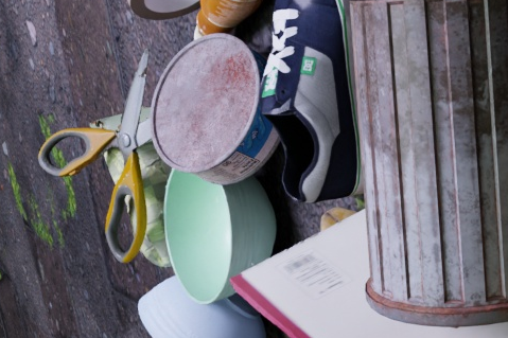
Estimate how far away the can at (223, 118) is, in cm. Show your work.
Edge pixels: (215, 33), (215, 184)
Physical size across the line of sight ≈ 13.8 cm
Apparent size = 184 - 33 = 151 px
Focal length ≈ 970 px
Distance from the camera = focal length × physical size / apparent size = 970 × 13.8 / 151 = 88.6 cm
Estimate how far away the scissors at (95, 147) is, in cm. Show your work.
Edge pixels: (139, 60), (139, 253)
Physical size across the line of sight ≈ 19.9 cm
Apparent size = 253 - 60 = 193 px
Distance from the camera = focal length × physical size / apparent size = 970 × 19.9 / 193 = 100.0 cm
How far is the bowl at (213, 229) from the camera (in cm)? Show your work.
Edge pixels: (202, 179), (203, 303)
Physical size across the line of sight ≈ 12.6 cm
Apparent size = √((203 - 202)² + (303 - 179)²) = 124 px
Distance from the camera = focal length × physical size / apparent size = 970 × 12.6 / 124 = 98.6 cm
